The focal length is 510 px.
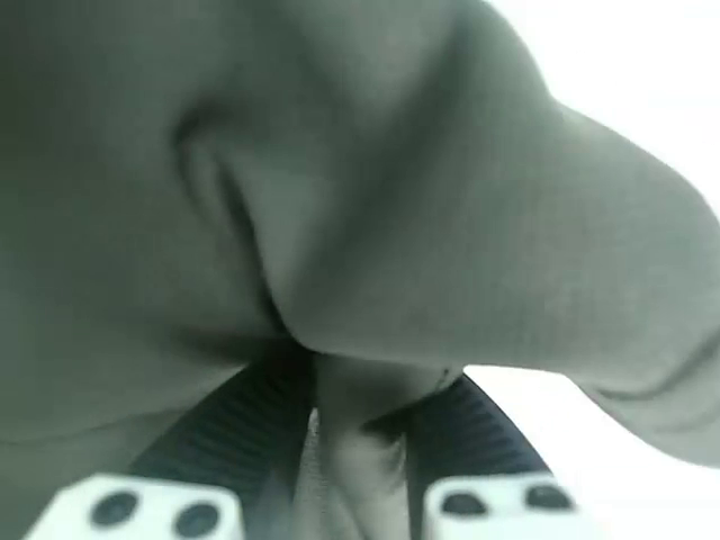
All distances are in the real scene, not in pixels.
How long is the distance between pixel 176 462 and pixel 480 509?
0.163ft

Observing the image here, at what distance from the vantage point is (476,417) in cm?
9.7

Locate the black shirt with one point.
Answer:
(338,170)

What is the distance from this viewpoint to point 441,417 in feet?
0.321

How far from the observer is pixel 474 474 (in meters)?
0.084

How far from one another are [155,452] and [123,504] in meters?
0.013

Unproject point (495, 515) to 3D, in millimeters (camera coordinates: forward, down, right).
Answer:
(72, 35, 18)

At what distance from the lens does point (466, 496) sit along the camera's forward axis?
0.076 meters

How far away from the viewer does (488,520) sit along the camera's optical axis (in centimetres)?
7.2

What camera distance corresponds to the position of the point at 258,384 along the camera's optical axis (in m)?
0.105

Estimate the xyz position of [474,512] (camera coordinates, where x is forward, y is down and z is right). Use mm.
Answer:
(75, 36, 15)

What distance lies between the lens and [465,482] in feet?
0.258

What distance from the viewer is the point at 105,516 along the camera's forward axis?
72 millimetres
